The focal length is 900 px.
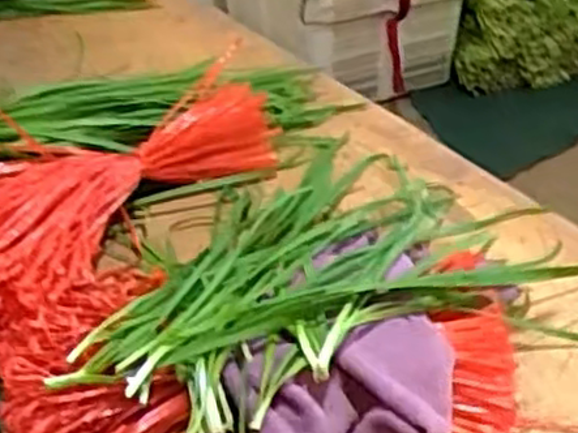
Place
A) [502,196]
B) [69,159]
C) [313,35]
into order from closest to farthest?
1. [69,159]
2. [502,196]
3. [313,35]

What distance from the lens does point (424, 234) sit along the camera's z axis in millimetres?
720

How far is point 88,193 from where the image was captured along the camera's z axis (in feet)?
2.32

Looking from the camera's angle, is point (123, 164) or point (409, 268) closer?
point (409, 268)

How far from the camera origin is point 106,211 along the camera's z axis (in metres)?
0.71

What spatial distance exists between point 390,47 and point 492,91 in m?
0.33

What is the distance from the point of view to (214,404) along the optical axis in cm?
55.7

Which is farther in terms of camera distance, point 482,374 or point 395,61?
point 395,61

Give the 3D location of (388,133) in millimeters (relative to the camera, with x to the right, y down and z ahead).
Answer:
(98, -82, 895)

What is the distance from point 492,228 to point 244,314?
0.28 metres

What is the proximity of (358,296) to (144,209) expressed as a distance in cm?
25.2

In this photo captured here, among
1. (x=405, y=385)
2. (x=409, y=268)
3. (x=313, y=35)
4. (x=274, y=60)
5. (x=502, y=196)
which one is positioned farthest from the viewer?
(x=313, y=35)

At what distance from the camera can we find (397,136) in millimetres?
889

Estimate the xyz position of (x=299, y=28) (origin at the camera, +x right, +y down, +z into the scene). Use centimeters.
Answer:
(2.3, -42.1, 201.0)

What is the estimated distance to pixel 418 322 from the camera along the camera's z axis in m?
0.61

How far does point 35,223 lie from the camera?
0.67 meters

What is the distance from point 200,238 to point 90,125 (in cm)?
14.6

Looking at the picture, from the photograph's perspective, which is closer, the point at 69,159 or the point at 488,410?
the point at 488,410

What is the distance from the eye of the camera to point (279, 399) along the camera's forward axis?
0.55 m

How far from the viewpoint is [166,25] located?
1104mm

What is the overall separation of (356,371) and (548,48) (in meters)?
1.81

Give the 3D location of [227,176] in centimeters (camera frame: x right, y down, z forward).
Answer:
(-5.4, -3.5, 79.4)

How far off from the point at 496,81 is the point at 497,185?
148.5 centimetres
